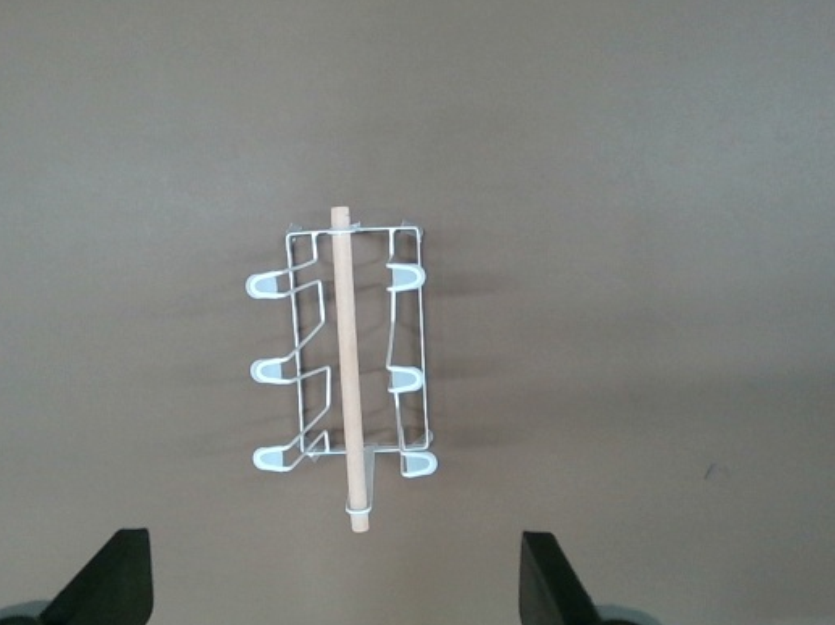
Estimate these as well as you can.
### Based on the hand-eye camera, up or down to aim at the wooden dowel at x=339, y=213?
In the picture, up.

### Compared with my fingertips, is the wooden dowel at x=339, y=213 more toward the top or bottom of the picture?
The wooden dowel at x=339, y=213 is nearer the top of the picture than the fingertips.

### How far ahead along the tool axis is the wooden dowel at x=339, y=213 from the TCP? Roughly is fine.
Still 0.30 m.

